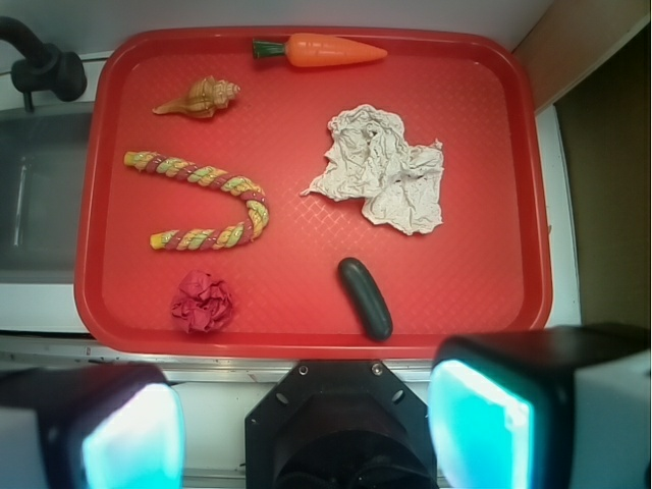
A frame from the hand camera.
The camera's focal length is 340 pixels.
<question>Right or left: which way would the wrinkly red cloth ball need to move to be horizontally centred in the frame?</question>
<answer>right</answer>
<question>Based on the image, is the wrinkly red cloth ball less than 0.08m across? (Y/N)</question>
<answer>Y</answer>
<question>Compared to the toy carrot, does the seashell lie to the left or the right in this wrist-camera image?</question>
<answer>left</answer>
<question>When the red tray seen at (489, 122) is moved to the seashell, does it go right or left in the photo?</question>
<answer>left</answer>
